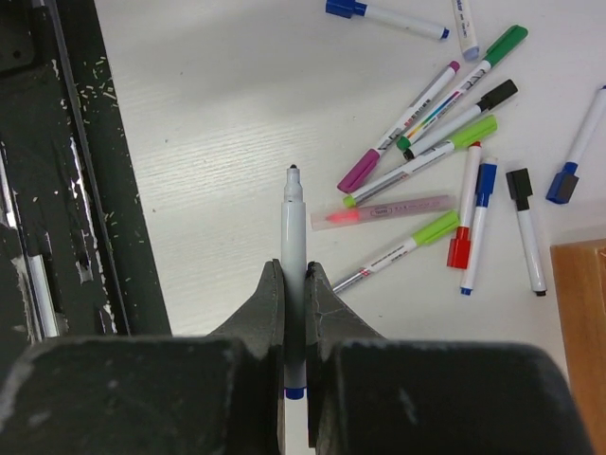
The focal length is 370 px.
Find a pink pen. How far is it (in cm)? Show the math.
Position in the image: (356, 175)
Edges: (343, 191), (458, 62)
Size in pixels = sqrt((458 - 343)^2 + (191 - 62)^2) = 173 px
Physical size ≈ 14.1 cm
Depth = focal length * physical size / size in pixels = 370 * 14.1 / 173 = 30.2 cm
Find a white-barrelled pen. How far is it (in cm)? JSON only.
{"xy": [294, 261], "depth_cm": 12.5}
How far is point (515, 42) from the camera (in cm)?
29.7
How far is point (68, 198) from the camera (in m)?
0.31
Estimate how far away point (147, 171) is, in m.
0.31
